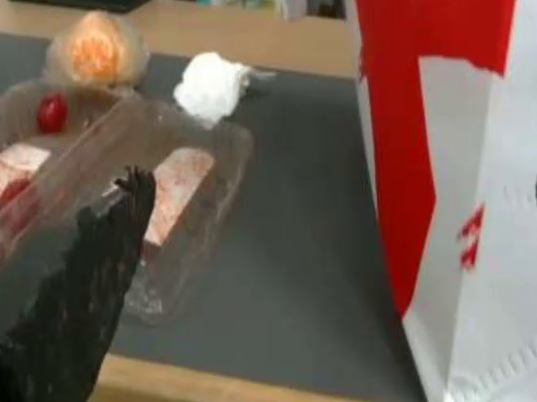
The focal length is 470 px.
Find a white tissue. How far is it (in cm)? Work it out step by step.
Position in the image: (214, 83)
Edge pixels: (182, 73), (238, 101)
Apparent size = √((238 - 182)² + (101 - 73)²) = 63 px
Physical size ≈ 6.7 cm
Depth = focal length · physical size / apparent size = 470 · 6.7 / 63 = 50.0 cm
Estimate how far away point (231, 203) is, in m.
0.360
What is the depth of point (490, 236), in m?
0.199
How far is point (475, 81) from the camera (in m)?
0.186
